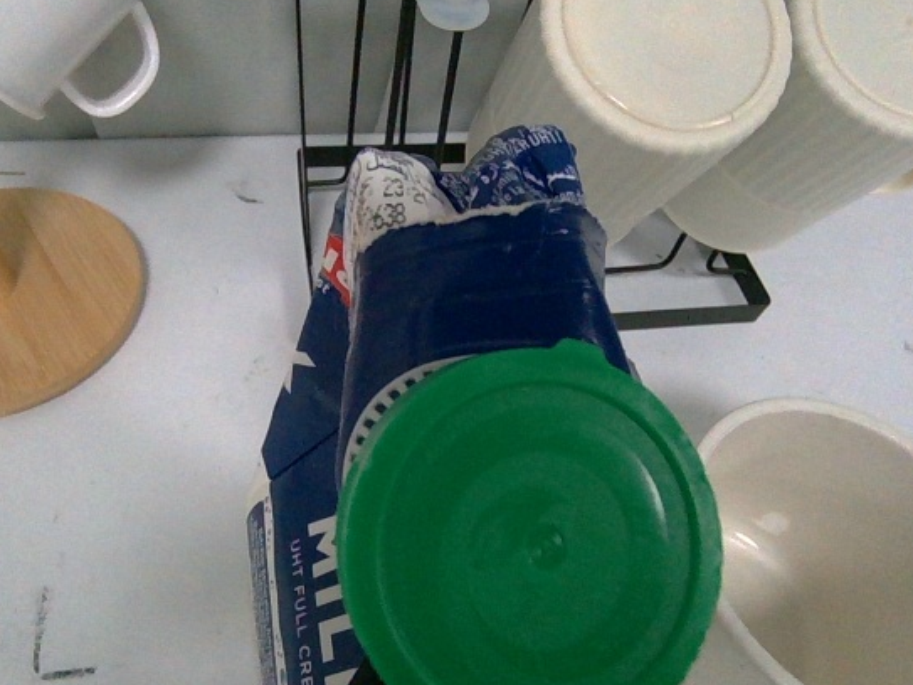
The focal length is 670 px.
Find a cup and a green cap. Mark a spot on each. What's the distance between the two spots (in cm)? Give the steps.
Cup: pixel (17, 17), depth ≈ 19.8 cm
Green cap: pixel (528, 534), depth ≈ 5.8 cm
Gap in the image plane ≈ 17.2 cm
Depth gap = 19.8 - 5.8 = 14.0 cm
Total distance = sqrt(gap in the image plane^2 + depth gap^2) = sqrt(17.2^2 + 14.0^2) = 22.2 cm
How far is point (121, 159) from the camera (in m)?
0.36
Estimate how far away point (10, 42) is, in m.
0.20
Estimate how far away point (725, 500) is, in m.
0.25
